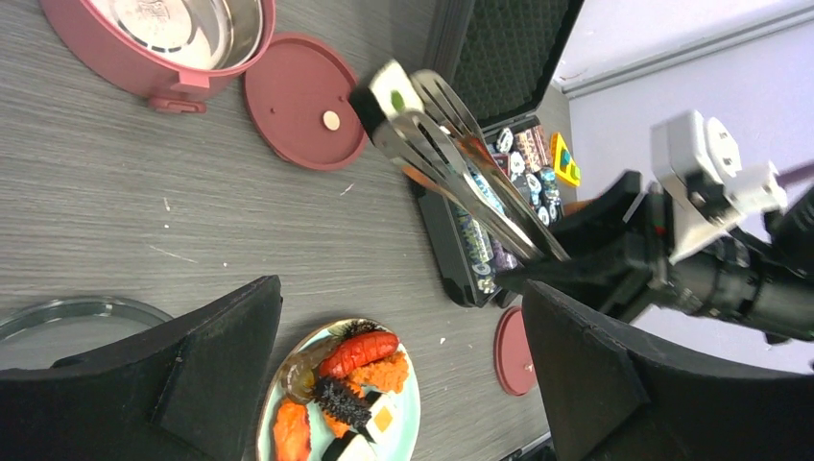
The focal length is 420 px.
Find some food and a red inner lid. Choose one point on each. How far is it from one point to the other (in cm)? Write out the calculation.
Food: pixel (292, 426), depth ≈ 35.4 cm
Red inner lid: pixel (300, 79), depth ≈ 43.1 cm
Gap across the image ≈ 32.6 cm
Depth gap = 43.1 − 35.4 = 7.7 cm
Distance = √(gap across the image² + depth gap²) = √(32.6² + 7.7²) = 33.5 cm
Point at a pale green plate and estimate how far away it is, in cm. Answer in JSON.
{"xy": [323, 434], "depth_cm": 39.9}
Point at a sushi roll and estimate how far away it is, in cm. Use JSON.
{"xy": [382, 424], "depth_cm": 42.5}
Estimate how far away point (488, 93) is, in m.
0.575
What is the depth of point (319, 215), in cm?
43.4
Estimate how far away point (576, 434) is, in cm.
10.1
